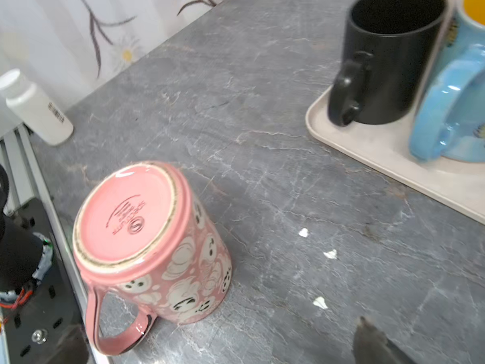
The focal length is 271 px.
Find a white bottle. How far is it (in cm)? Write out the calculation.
Position in the image: (35, 107)
Endpoints: (21, 119), (47, 95)
Span in pixels = √((47 − 21)² + (119 − 95)²) = 35 px
Physical span ≈ 5.2 cm
Distance = focal length × physical span ÷ span in pixels = 271 × 5.2 ÷ 35 = 40.3 cm
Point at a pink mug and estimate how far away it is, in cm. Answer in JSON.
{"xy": [154, 244], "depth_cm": 15.8}
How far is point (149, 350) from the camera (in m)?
0.241
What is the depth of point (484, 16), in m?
0.205
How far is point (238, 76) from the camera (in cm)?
42.7
